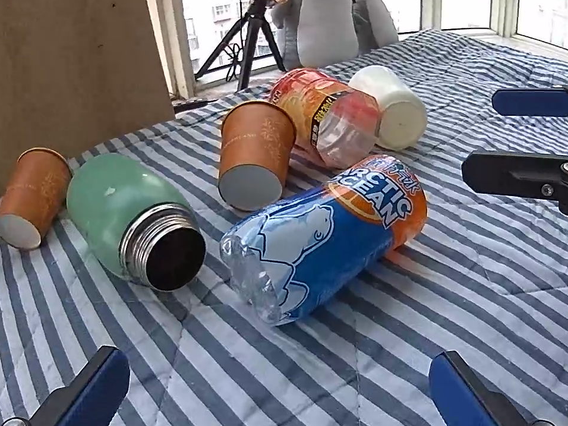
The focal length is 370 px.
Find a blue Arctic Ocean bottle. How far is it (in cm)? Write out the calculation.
Position in the image: (326, 240)
Edges: (298, 193), (353, 277)
Size in pixels = √((353 - 298)² + (277 - 193)²) = 100 px
Actual size ≈ 5.7 cm
Distance from the camera = focal length · actual size / size in pixels = 370 · 5.7 / 100 = 21.1 cm
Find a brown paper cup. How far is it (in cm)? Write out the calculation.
Position in the image: (256, 158)
Edges: (219, 154), (289, 159)
Size in pixels = √((289 - 219)² + (159 - 154)²) = 70 px
Actual size ≈ 5.8 cm
Distance from the camera = focal length · actual size / size in pixels = 370 · 5.8 / 70 = 30.7 cm
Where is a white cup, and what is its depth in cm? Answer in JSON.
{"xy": [391, 107], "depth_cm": 34.6}
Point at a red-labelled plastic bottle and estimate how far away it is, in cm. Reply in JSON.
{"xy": [326, 116], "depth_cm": 31.0}
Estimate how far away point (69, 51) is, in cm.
39.3
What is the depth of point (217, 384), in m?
0.189
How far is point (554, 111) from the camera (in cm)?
17.4
